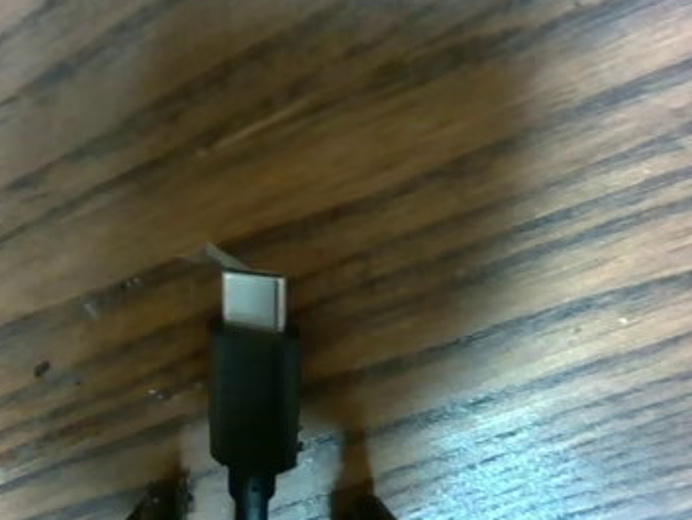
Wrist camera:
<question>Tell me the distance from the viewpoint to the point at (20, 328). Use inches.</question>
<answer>3.2 inches</answer>
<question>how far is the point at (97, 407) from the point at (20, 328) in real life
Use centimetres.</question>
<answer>1.5 centimetres</answer>
